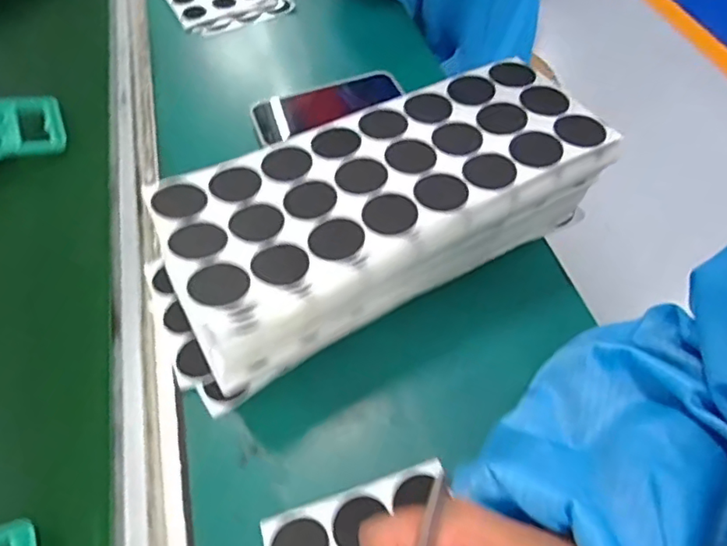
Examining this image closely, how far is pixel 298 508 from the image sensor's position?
338 millimetres

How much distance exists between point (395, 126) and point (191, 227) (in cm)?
15.7

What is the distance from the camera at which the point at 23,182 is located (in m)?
0.567

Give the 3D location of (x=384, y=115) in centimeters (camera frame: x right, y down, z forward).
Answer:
(1.5, -11.2, 40.0)

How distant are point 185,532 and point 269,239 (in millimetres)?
185

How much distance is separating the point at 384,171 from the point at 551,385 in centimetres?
17.5

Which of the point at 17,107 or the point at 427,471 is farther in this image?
the point at 17,107

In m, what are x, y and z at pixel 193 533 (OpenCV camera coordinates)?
(-0.103, 0.158, 0.340)

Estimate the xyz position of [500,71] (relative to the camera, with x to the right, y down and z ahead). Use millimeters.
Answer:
(106, -155, 432)

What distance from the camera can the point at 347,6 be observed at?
2.202ft

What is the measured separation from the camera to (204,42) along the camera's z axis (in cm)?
65.0

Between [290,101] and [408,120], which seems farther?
[290,101]

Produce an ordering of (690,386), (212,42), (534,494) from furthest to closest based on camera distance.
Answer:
(212,42) > (690,386) > (534,494)

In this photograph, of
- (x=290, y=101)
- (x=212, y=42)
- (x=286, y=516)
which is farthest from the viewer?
(x=212, y=42)

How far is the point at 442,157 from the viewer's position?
1.237 feet

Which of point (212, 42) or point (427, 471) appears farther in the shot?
point (212, 42)

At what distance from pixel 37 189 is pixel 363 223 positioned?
40.9cm

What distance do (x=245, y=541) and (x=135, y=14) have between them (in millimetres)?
624

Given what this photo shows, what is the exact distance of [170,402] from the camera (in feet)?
1.268

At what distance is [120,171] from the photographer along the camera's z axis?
0.533 m

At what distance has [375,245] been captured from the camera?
336 millimetres

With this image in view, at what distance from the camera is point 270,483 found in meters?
0.345

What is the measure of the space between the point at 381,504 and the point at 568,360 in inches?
5.83
